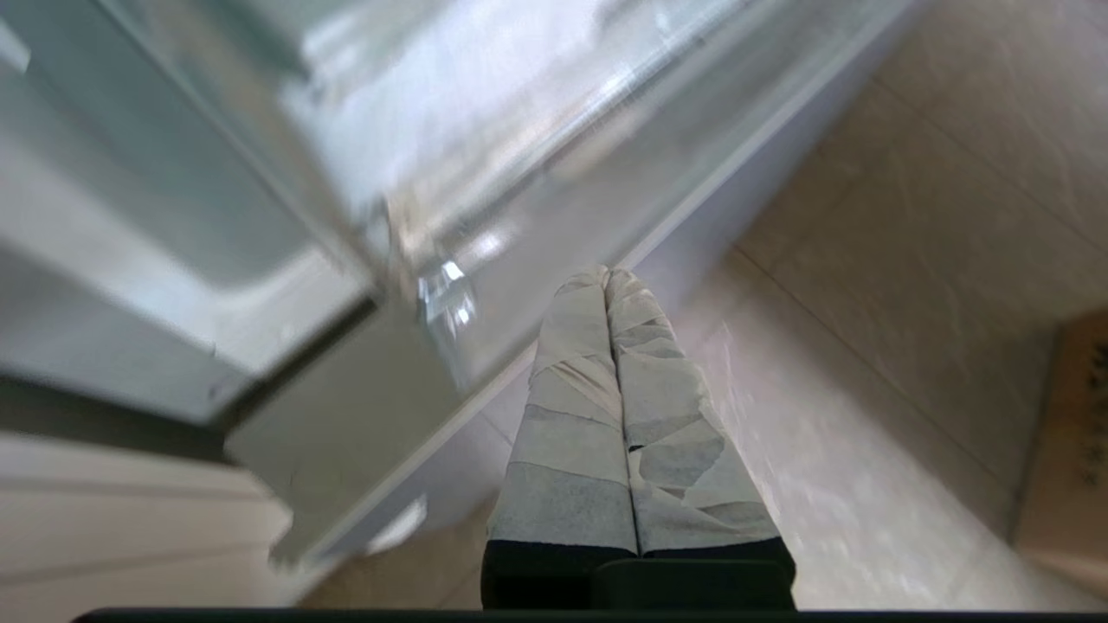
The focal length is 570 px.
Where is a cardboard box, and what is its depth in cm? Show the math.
Position in the image: (1063, 516)
Opposite edges: (1060, 334), (1060, 573)
Apparent size = 573 − 334 = 239 px
Real size ≈ 41.9 cm
Distance = focal length × real size / apparent size = 570 × 41.9 / 239 = 99.9 cm
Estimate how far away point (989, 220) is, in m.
1.248
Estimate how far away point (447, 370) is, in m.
0.259
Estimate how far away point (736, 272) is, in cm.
116.4
